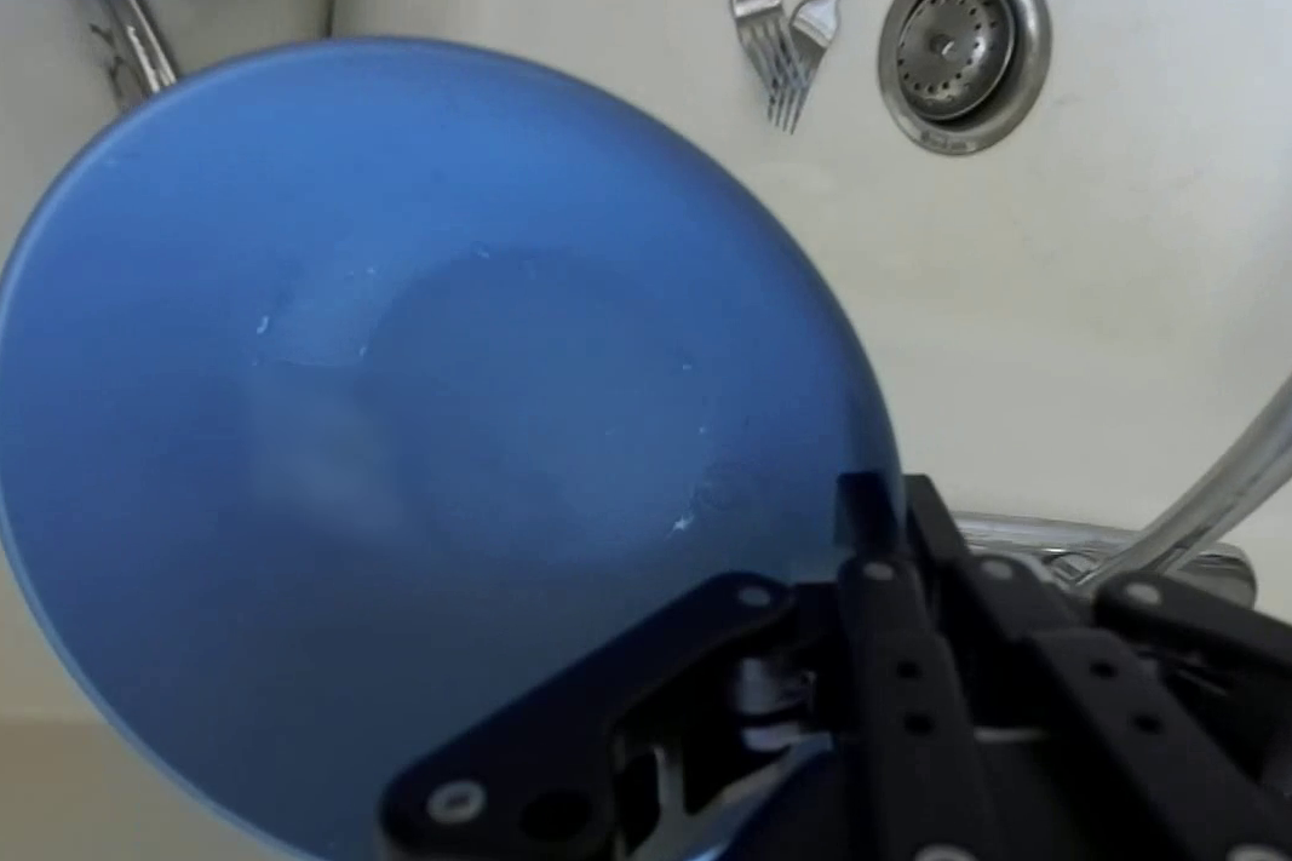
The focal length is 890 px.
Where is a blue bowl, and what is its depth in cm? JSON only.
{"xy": [428, 390], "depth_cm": 20.8}
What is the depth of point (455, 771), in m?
0.088
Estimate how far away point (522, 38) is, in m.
0.438
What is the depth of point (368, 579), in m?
0.212
